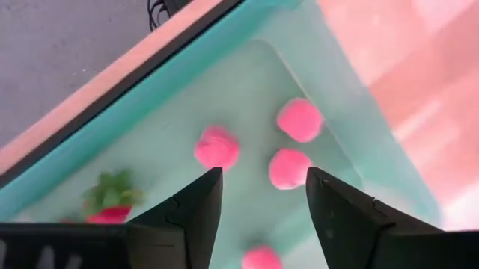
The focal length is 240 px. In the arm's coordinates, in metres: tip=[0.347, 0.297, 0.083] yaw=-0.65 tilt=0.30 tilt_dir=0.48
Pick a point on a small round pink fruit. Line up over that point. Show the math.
Small round pink fruit: at (300, 116)
Where the gripper would land: (240, 152)
Offset right in the picture: about 0.040 m
Offset up in the picture: about 0.029 m
Picture right, in the arm's axes = (cos(yaw), sin(yaw)) = (cos(-0.65), sin(-0.65)) = (0.796, -0.605)
Picture up, in the arm's axes = (-sin(yaw), cos(yaw)) = (0.605, 0.796)
Move = offset right * picture right + offset up * picture up = 0.040 * (0.796, -0.605) + 0.029 * (0.605, 0.796) = (0.049, -0.001) m
Goal = tip + move = (0.347, 0.297) + (0.049, -0.001) = (0.396, 0.296) m
Distance to move = sqrt(0.049^2 + (-0.001)^2) = 0.049 m
Lined up already (within 0.02 m)? 0.049 >= 0.02, so no
